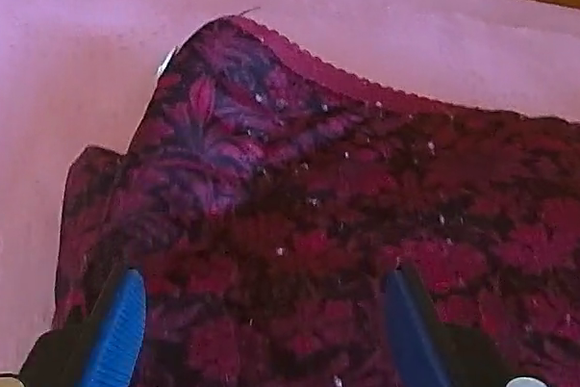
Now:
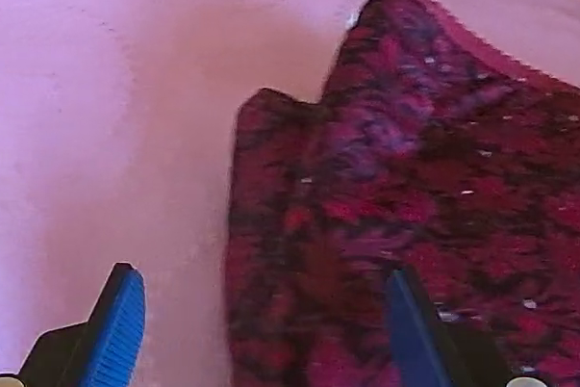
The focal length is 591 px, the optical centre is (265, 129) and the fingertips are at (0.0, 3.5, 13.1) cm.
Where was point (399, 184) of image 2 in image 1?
[201, 250]
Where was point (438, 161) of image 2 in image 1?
[257, 216]
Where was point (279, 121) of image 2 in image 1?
[98, 183]
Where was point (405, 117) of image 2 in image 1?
[219, 170]
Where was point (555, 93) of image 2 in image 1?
[419, 115]
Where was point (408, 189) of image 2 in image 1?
[211, 255]
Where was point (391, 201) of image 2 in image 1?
[185, 273]
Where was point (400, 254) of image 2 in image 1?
[184, 334]
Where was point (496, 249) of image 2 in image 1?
[305, 320]
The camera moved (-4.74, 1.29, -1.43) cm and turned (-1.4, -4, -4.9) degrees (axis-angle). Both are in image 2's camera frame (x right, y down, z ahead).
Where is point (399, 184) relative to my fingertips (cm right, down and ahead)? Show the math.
Same point in image 1: (201, 250)
Lens distortion: small
Corrected for the turn = (201, 250) rotated by (1.4, 4, 4.9) degrees = (233, 230)
Parallax in x = 233 − 399 = -166 px
Pixels from centre = 233 − 265 = -32 px
Depth = (focal length × move right − pixels from centre × move ahead) / parallax = (591 × (-4.74) − (-32) × (-1.43)) / (-166) = (-2801.34 − 45.76) / (-166) = -2847.1 / (-166) = 17.2 cm
Right of the camera = (x − centre x) × depth / focal length = (399 − 265) × 17.2 / 591 = 3.9 cm
Down from the camera = (y − centre y) × depth / focal length = (184 − 129) × 17.2 / 591 = 1.6 cm
From the fingertips = (right, down, depth) − fingertips = (3.9, 1.6, 17.2) − (0.0, 3.5, 13.1) = (3.9, -1.9, 4.1) cm
Would closing now pinch that exact spot? no
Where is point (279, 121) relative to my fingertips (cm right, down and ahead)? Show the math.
Same point in image 1: (98, 183)
Lens distortion: small
Corrected for the turn = (98, 183) rotated by (1.4, 4, 4.9) degrees = (139, 155)
Parallax in x = 139 − 279 = -140 px
Pixels from centre = 139 − 265 = -126 px
Depth = (focal length × move right − pixels from centre × move ahead) / parallax = (591 × (-4.74) − (-126) × (-1.43)) / (-140) = (-2801.34 − 180.18) / (-140) = -2981.52 / (-140) = 21.3 cm
Right of the camera = (x − centre x) × depth / focal length = (279 − 265) × 21.3 / 591 = 0.5 cm
Down from the camera = (y − centre y) × depth / focal length = (121 − 129) × 21.3 / 591 = -0.3 cm
From the fingertips = (right, down, depth) − fingertips = (0.5, -0.3, 21.3) − (0.0, 3.5, 13.1) = (0.5, -3.8, 8.2) cm
Would closing now pinch that exact spot? no
